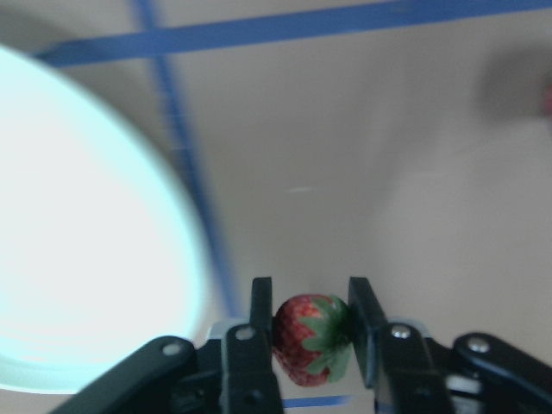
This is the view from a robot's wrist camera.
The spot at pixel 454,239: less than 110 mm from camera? No.
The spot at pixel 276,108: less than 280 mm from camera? Yes.
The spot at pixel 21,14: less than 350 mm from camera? Yes.
